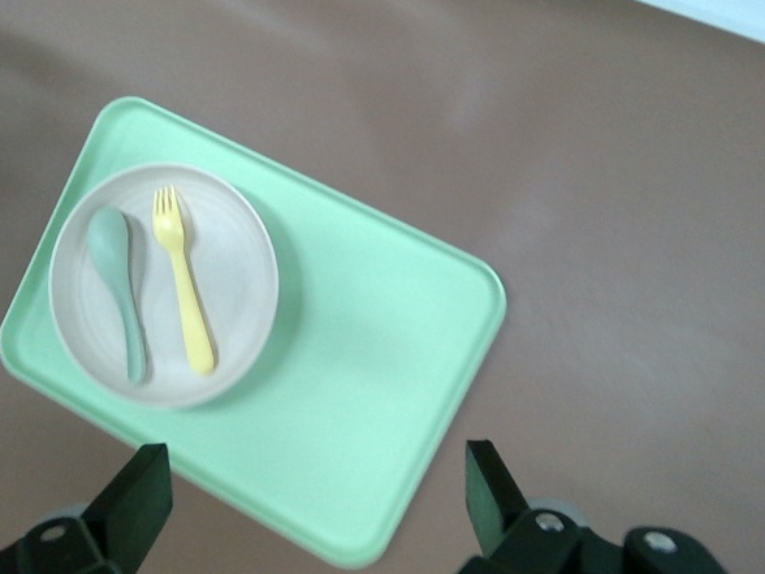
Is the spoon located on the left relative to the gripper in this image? Yes
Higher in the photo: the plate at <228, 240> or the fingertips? The plate at <228, 240>
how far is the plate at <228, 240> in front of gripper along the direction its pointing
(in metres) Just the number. 0.264
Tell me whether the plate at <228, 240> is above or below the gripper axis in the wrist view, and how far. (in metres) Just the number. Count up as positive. +0.053
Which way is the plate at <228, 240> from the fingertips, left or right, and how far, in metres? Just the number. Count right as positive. -0.089
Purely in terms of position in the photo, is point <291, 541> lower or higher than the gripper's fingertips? Lower
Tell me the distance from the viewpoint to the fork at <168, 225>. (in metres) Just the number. 0.406
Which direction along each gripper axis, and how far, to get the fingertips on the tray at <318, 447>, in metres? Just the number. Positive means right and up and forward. (-0.014, -0.113, +0.231)
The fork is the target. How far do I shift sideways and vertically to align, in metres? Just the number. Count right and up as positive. (-0.135, +0.065)
